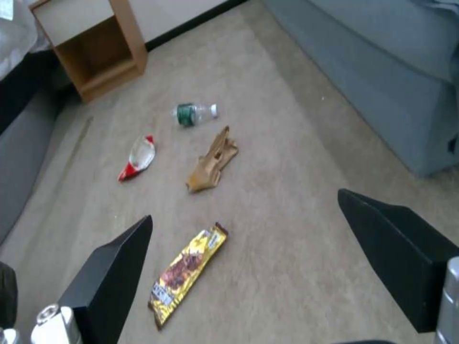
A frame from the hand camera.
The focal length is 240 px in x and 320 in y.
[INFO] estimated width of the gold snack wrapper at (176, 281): 6.6 cm
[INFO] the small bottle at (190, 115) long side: 15.7 cm
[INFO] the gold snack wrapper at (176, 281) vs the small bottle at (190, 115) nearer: the gold snack wrapper
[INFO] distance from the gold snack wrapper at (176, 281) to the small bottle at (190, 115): 46.8 cm
